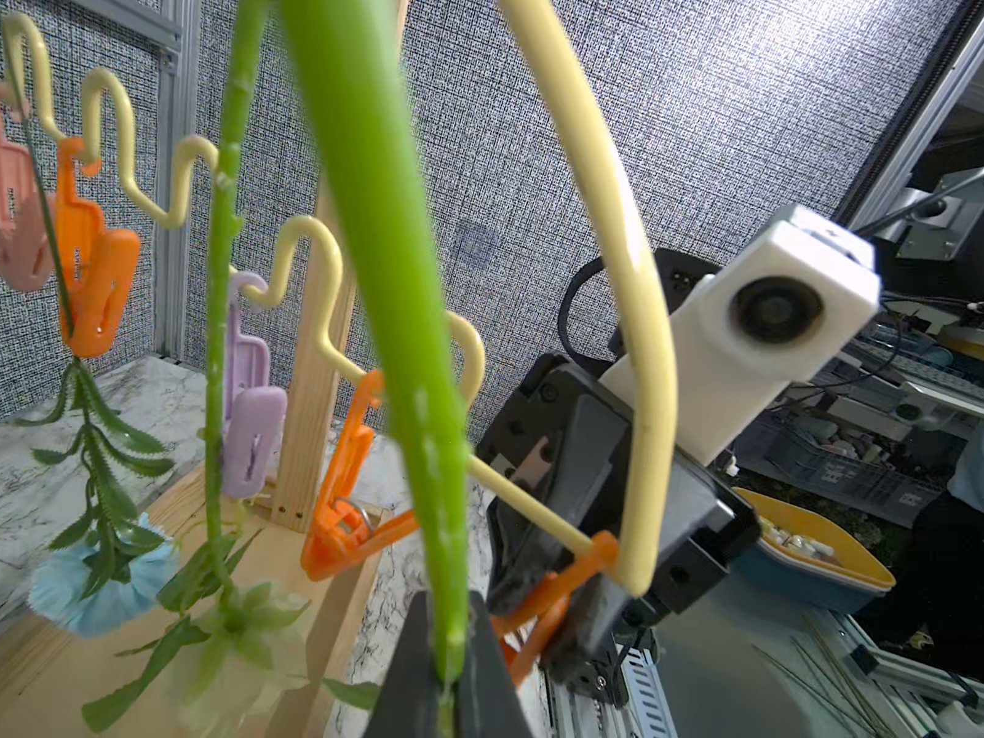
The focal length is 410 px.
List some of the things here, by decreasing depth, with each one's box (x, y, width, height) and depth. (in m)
yellow plastic basin: [733, 487, 163, 104]; 0.714 m
wooden stand: [267, 0, 141, 532]; 0.427 m
blue artificial flower: [28, 513, 150, 125]; 0.224 m

